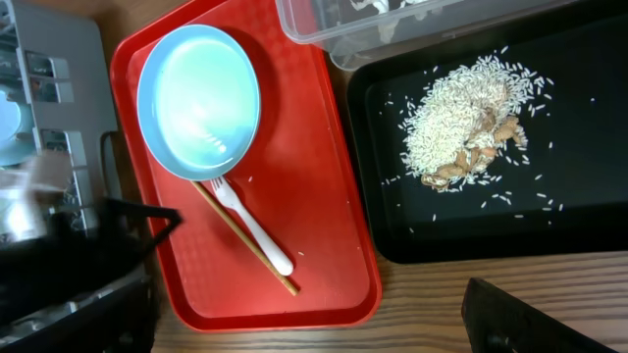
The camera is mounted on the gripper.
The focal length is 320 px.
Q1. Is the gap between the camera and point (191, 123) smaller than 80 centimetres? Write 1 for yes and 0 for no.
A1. 1

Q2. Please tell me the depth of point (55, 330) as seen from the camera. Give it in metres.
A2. About 0.061 metres.

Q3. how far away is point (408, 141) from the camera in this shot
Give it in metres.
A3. About 0.315 metres.

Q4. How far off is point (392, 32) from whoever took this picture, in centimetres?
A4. About 26.0 centimetres.

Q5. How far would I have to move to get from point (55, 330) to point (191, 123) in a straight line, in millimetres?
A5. About 372 millimetres.

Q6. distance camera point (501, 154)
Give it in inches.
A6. About 11.2 inches.

